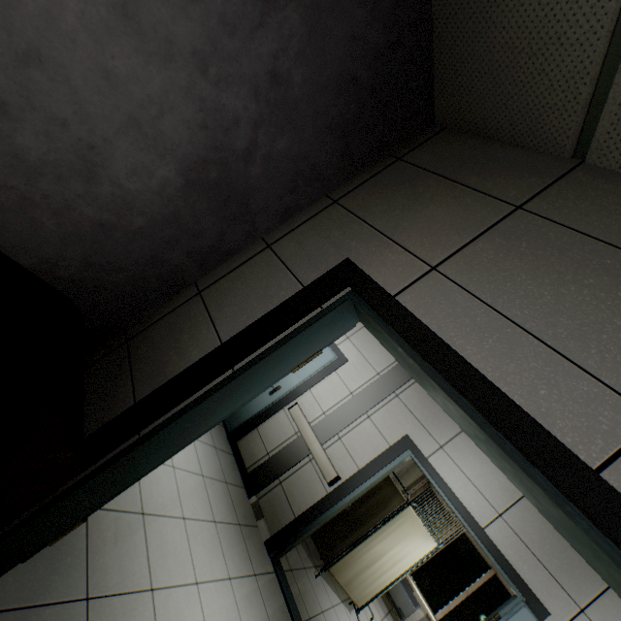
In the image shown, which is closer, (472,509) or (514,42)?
(514,42)

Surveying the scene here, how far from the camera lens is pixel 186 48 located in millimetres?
1242

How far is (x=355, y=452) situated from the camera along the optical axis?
4.04 m

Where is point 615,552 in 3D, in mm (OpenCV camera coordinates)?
(709, 563, 722)

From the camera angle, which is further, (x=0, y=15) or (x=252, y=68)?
(x=252, y=68)

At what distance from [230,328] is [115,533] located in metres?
1.77

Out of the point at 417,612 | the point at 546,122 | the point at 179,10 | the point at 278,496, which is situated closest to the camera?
the point at 179,10

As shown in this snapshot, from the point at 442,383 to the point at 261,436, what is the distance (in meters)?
4.06

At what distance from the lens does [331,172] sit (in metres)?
1.88

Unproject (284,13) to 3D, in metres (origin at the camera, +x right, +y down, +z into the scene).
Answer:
(-0.11, -1.27, 1.32)

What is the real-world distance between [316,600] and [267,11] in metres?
5.75

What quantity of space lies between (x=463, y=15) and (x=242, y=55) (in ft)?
3.56

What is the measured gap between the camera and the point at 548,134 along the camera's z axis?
1479 mm

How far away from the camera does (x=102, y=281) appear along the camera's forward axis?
1623mm

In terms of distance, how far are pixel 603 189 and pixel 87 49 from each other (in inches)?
82.1

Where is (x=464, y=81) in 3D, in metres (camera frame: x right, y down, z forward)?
(0.84, -1.24, 1.69)

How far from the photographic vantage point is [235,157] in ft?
5.16

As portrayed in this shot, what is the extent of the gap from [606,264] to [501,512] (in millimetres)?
3248

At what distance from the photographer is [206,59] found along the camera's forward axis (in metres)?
1.29

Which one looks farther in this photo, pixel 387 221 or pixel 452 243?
pixel 387 221

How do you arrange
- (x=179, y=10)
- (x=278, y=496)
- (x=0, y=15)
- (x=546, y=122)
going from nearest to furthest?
1. (x=0, y=15)
2. (x=179, y=10)
3. (x=546, y=122)
4. (x=278, y=496)

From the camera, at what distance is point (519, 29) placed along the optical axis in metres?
1.33

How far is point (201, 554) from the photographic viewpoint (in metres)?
2.70
